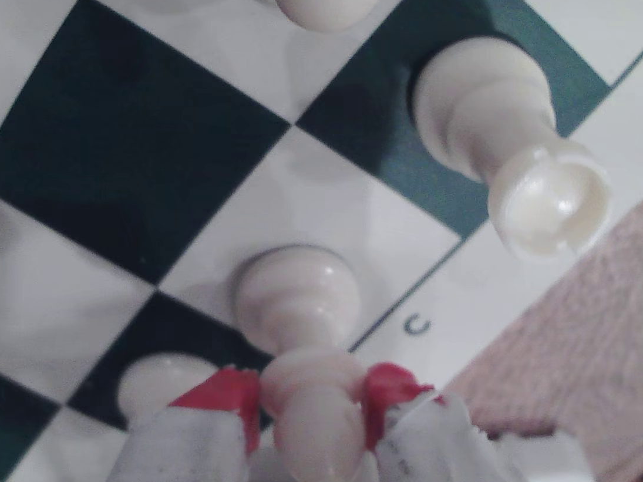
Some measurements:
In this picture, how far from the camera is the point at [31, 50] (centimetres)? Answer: 9.2 centimetres
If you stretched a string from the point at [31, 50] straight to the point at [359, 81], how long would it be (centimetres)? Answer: 4.8 centimetres
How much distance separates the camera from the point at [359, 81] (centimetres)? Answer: 10.2 centimetres
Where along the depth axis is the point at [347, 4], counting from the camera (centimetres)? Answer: 6.6 centimetres
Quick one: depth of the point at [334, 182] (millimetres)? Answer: 112 millimetres
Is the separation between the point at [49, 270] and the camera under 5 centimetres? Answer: no
